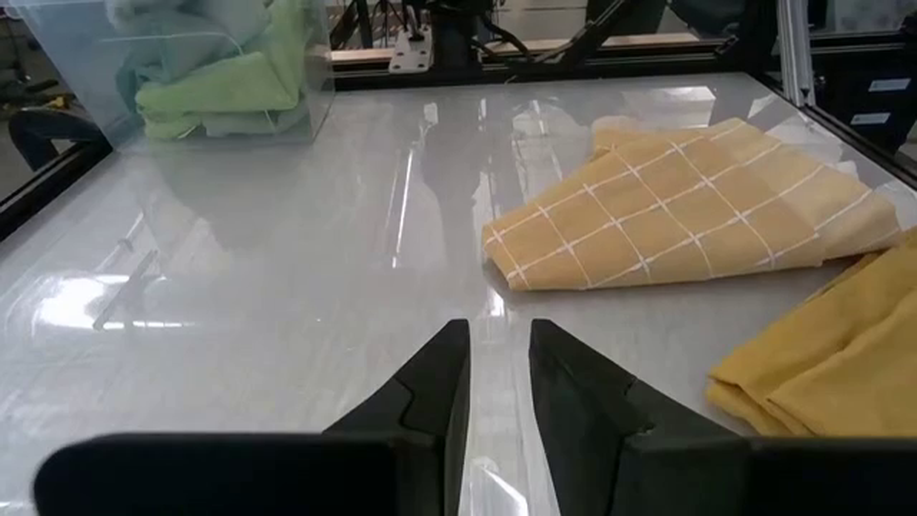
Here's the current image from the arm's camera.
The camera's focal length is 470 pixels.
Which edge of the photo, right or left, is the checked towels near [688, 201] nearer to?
right
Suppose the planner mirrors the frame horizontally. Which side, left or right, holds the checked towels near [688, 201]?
left
